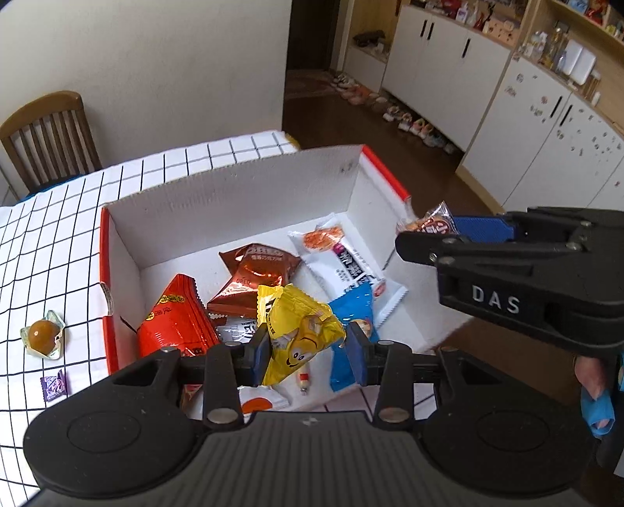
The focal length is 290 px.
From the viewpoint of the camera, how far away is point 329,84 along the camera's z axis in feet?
7.41

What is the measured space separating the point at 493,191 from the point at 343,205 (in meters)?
1.59

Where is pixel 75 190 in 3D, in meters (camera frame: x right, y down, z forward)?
(-0.381, -0.115, 0.354)

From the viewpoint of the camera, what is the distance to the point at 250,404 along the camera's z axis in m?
0.21

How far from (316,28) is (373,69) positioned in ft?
2.28

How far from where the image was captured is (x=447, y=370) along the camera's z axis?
3.05 inches

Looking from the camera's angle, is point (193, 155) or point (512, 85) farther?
point (512, 85)

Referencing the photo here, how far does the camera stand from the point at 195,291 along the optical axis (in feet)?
0.75

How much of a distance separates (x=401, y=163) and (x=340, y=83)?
1.10 metres

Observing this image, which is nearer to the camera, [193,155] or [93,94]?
[193,155]

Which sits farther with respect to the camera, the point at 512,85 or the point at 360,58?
the point at 360,58

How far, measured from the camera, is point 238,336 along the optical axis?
239 mm

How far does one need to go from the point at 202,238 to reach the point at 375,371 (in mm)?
255

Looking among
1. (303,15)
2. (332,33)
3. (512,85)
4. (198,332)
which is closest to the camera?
(198,332)

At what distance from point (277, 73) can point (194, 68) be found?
32.9 centimetres

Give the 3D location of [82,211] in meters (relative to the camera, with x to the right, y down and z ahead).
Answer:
(-0.334, -0.072, 0.333)

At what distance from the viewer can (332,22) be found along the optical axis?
2.03 m

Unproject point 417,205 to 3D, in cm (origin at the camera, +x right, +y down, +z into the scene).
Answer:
(59.0, -29.7, 148.6)

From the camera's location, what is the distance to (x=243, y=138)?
0.45 m

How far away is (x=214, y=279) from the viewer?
300mm

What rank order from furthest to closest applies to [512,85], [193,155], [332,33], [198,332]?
[332,33], [512,85], [193,155], [198,332]

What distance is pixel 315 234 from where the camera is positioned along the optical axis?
0.947ft

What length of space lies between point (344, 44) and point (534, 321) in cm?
292.2
